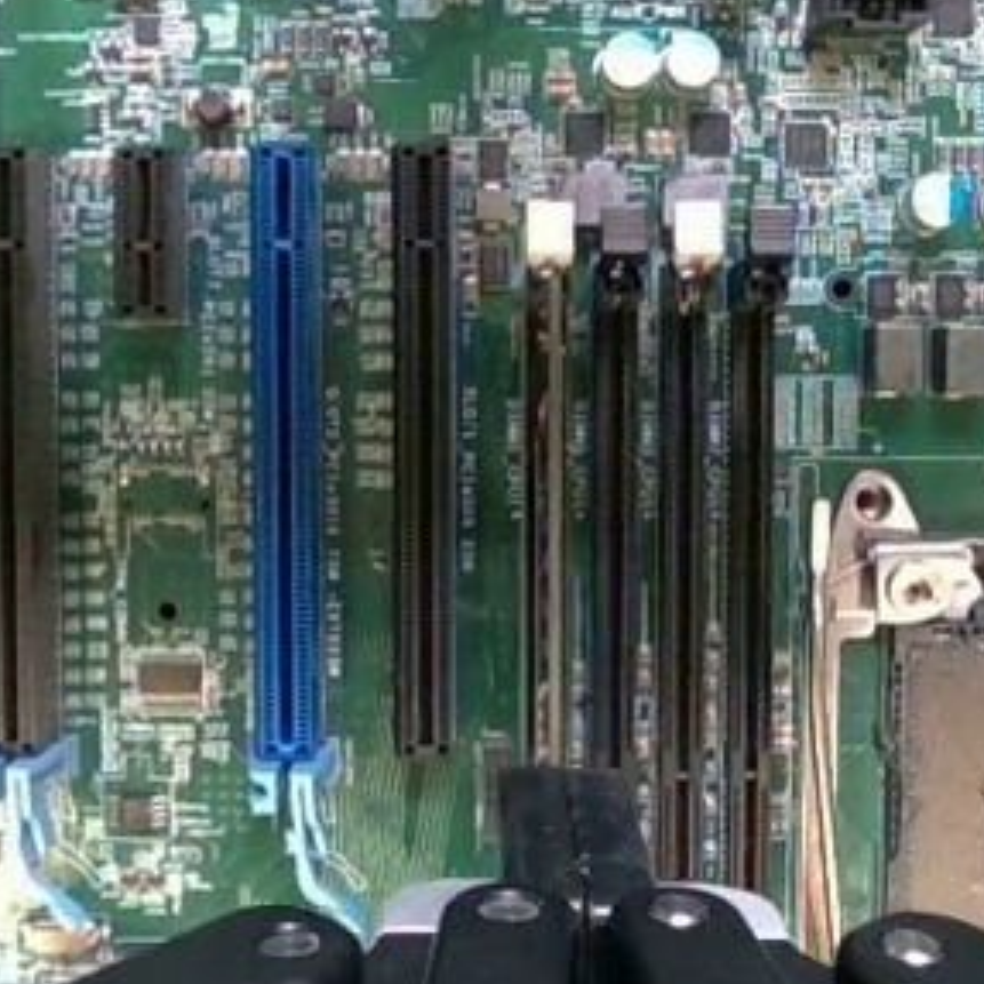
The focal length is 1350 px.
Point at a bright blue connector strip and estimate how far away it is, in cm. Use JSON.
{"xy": [286, 169], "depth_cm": 19.4}
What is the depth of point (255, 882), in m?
0.207
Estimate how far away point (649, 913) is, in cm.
11.3
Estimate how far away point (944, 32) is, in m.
0.201
